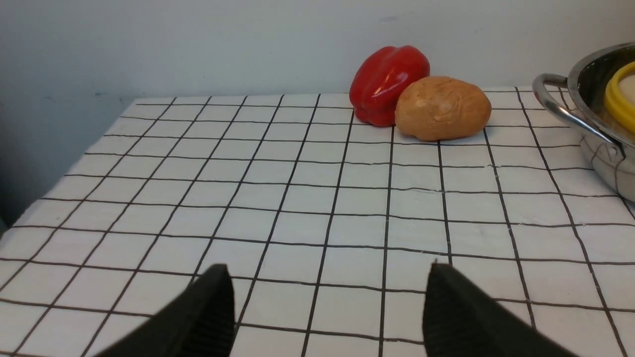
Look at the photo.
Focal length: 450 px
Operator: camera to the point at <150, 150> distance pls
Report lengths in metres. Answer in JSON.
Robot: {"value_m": 0.483}
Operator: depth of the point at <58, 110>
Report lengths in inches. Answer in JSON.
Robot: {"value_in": 25.2}
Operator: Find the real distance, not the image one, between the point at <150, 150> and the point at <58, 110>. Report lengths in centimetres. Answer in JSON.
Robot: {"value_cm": 25.6}
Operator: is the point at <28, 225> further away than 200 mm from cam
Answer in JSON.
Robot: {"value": true}
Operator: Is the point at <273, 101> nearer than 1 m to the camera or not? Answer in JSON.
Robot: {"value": true}
